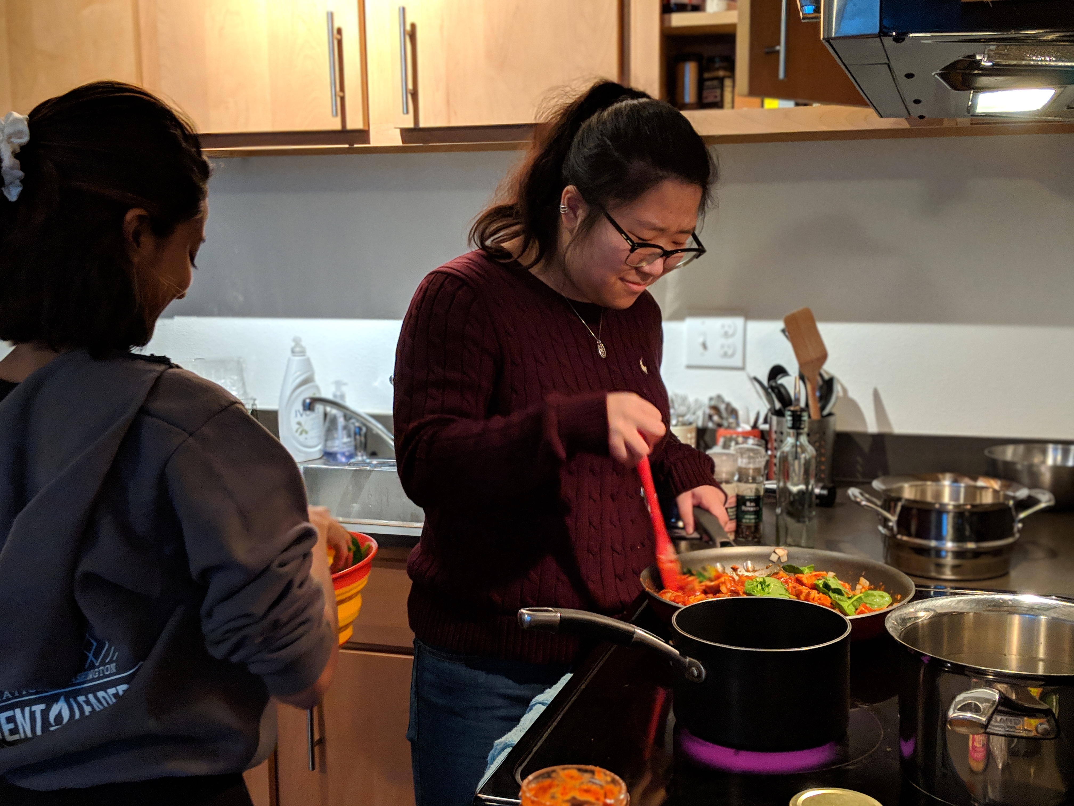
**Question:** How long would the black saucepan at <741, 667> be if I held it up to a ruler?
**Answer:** approx. 0.31 meters

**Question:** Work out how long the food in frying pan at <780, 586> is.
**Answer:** approx. 0.26 meters

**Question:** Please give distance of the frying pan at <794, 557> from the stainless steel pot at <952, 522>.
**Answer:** approx. 0.29 meters

